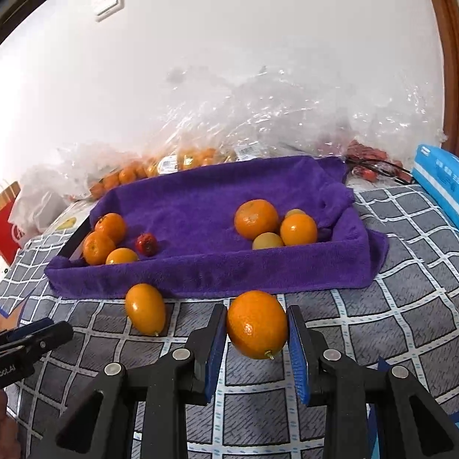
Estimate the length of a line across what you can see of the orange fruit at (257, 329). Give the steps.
Actual size ≈ 3.4 cm
Edges: (257, 290), (257, 359)
Size in the image = 359 - 290 = 69 px
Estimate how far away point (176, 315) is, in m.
0.169
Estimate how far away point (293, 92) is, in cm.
33.6
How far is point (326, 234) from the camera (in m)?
0.207
